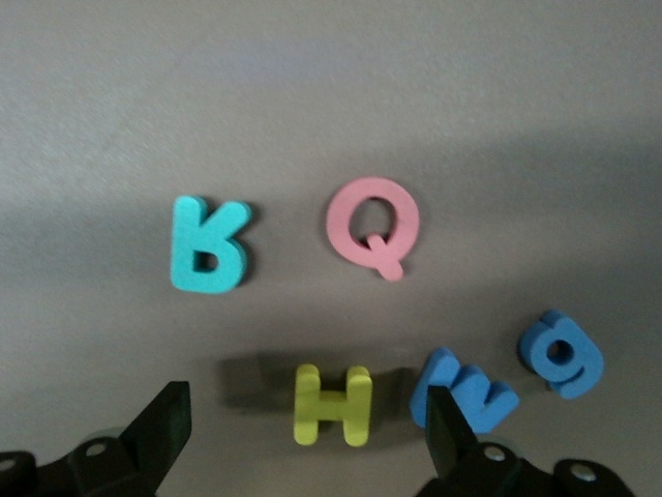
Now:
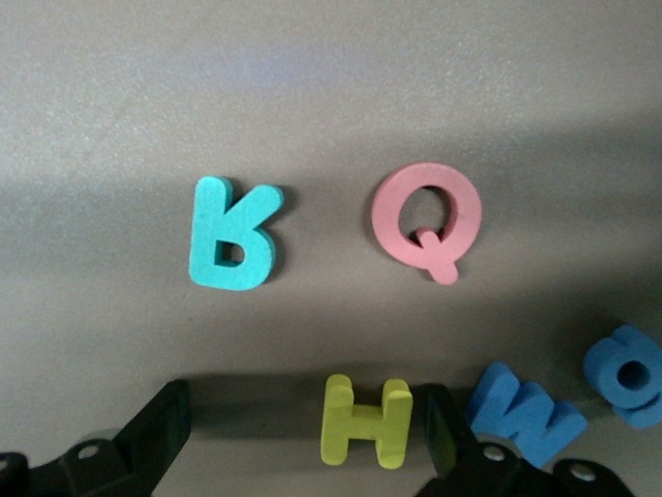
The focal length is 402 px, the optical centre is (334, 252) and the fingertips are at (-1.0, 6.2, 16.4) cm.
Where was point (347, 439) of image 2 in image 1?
[317, 421]
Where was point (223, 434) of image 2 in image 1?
[209, 422]
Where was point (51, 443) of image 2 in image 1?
[54, 440]
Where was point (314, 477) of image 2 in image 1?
[290, 456]
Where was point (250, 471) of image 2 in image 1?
[234, 455]
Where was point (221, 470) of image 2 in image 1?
[208, 455]
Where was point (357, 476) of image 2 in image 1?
[327, 454]
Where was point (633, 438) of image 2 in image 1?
[564, 407]
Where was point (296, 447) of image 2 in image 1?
[272, 431]
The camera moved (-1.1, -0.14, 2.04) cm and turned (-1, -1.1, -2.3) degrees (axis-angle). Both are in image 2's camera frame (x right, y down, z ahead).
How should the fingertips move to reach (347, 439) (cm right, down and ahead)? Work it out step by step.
Match in image 1: (317, 421)
Lens distortion: small
With the camera's turn undone = (317, 421) rotated by (1, 1.1, 2.3) degrees = (318, 412)
Shift in x = 318 − 347 = -29 px
Pixels from centre = 318 − 334 = -16 px
Depth = (focal length × move right − pixels from centre × move ahead) / shift = (402 × (-1.1) − (-16) × 2.04) / (-29) = (-442.2 − (-32.64)) / (-29) = -409.56 / (-29) = 14.1 cm
Right of the camera = (x − centre x) × depth / focal length = (347 − 334) × 14.1 / 402 = 0.5 cm
Down from the camera = (y − centre y) × depth / focal length = (439 − 252) × 14.1 / 402 = 6.6 cm
Offset = (right, down, depth) − fingertips = (0.5, 6.6, 14.1) − (-1.0, 6.2, 16.4) = (1.5, 0.4, -2.3) cm
If I closed now, would that point be between the fingertips? yes
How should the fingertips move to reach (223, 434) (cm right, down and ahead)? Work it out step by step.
Match in image 1: (209, 422)
Lens distortion: small
With the camera's turn undone = (209, 422) rotated by (1, 1.1, 2.3) degrees = (212, 408)
Shift in y = 408 − 434 = -26 px
Pixels from centre = 408 − 252 = 156 px
Depth = (focal length × move down − pixels from centre × move ahead) / shift = (402 × (-0.14) − 156 × 2.04) / (-26) = (-56.28 − 318.24) / (-26) = -374.52 / (-26) = 14.4 cm
Right of the camera = (x − centre x) × depth / focal length = (223 − 334) × 14.4 / 402 = -4.0 cm
Down from the camera = (y − centre y) × depth / focal length = (434 − 252) × 14.4 / 402 = 6.5 cm
Offset = (right, down, depth) − fingertips = (-4.0, 6.5, 14.4) − (-1.0, 6.2, 16.4) = (-3.0, 0.3, -2.0) cm
If I closed now, would that point be between the fingertips? maybe
